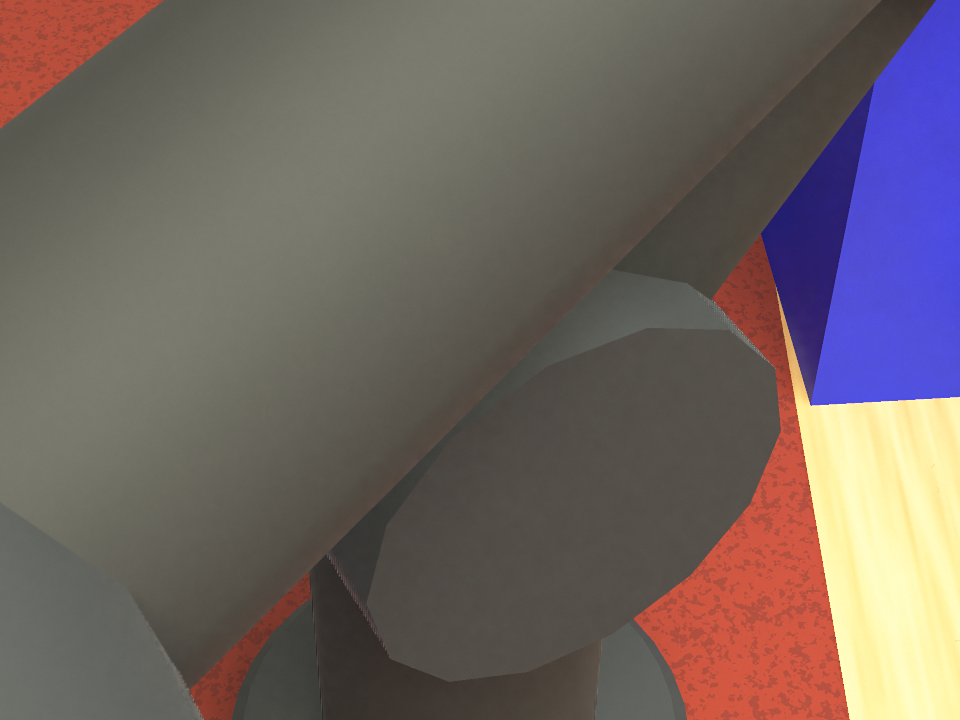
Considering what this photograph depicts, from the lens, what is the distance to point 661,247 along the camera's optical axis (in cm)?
35.3

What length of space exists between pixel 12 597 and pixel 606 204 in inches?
4.11

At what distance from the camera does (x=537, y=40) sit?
0.25m

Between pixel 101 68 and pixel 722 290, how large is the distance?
0.45 m

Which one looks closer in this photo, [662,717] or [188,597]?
[188,597]

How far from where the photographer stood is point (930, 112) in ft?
1.79

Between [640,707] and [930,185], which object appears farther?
[930,185]

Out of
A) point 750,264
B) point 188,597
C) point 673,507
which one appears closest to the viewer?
point 188,597

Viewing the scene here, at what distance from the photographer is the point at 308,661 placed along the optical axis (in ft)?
1.69

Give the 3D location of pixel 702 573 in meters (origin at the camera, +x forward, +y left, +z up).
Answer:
(0.582, -0.070, -0.067)

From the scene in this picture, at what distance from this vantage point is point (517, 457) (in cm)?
34.5

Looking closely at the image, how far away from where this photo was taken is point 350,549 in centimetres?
35.3

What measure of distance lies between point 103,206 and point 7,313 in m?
0.02

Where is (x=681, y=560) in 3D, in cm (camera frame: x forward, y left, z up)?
(39.9, -4.3, -4.3)

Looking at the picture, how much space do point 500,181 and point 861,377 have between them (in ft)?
1.31

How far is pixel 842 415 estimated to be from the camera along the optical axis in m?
0.63

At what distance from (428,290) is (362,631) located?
19.7cm

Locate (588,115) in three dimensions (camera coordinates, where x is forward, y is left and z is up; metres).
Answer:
(0.253, -0.015, 0.033)

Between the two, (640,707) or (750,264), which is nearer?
(640,707)

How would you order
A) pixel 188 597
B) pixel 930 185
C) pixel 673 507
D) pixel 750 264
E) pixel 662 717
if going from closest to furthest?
pixel 188 597, pixel 673 507, pixel 662 717, pixel 930 185, pixel 750 264

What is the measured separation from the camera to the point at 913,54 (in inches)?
20.84

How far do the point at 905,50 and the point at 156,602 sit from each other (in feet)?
1.19

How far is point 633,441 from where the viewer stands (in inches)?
14.19
